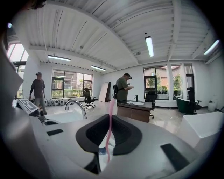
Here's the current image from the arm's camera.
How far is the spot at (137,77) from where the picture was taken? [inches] 121.6in
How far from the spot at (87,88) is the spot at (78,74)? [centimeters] 210.1cm
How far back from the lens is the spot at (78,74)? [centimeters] 373.9cm
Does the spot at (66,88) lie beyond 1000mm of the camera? yes
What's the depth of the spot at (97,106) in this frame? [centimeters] 287.8cm
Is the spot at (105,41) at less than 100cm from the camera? no
